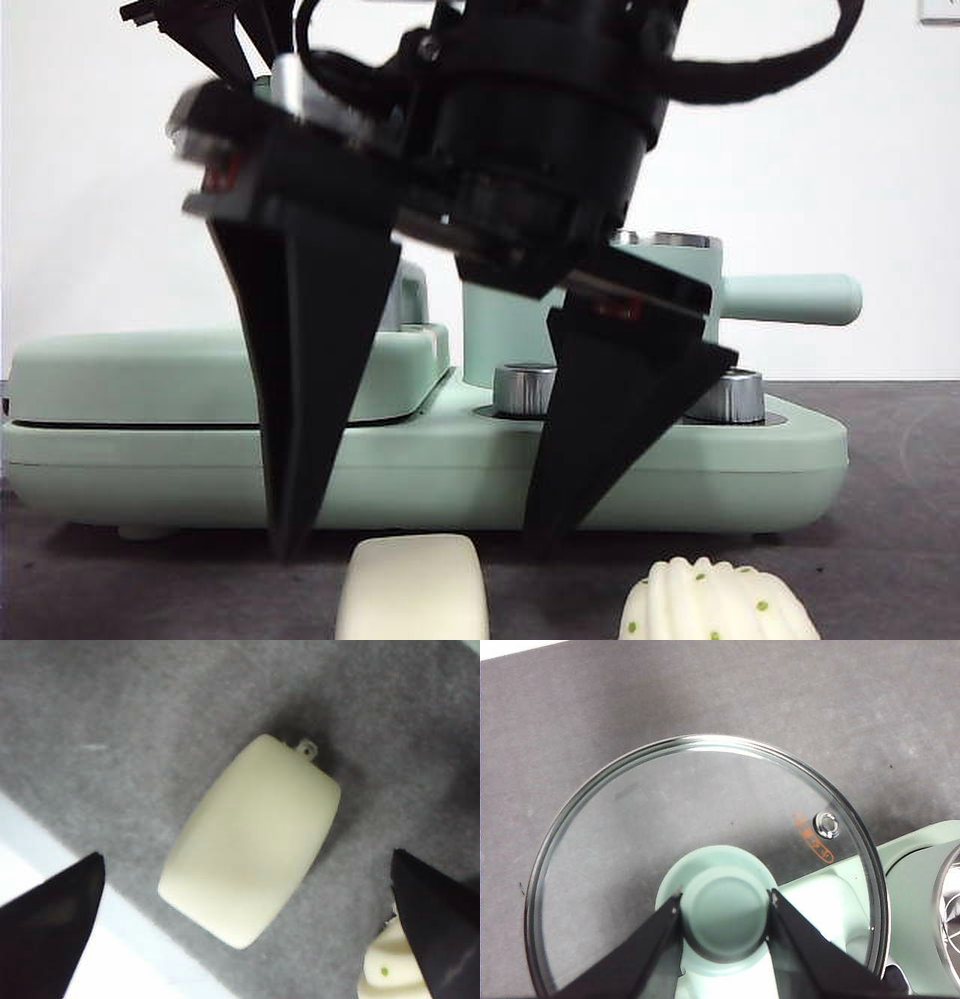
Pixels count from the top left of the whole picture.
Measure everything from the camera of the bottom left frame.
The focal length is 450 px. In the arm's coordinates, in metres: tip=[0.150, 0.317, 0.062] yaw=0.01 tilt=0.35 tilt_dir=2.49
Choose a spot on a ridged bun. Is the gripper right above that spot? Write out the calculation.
Ridged bun: at (399, 974)
Going straight down, the gripper lands at: (251, 866)
Offset right in the picture ≈ 0.042 m
Offset up in the picture ≈ -0.037 m
Picture right, in the arm's axes = (cos(yaw), sin(yaw)) = (cos(0.01), sin(0.01)) = (1.000, 0.010)
Picture up, in the arm's axes = (-sin(yaw), cos(yaw)) = (-0.010, 1.000)
Move = offset right * picture right + offset up * picture up = 0.042 * (1.000, 0.010) + (-0.037) * (-0.010, 1.000) = (0.042, -0.037) m
Goal = tip + move = (0.150, 0.317) + (0.042, -0.037) = (0.192, 0.280) m
Length of the move = sqrt(0.042^2 + (-0.037)^2) = 0.056 m
Lined up (within 0.02 m)? 0.056 >= 0.02, so no
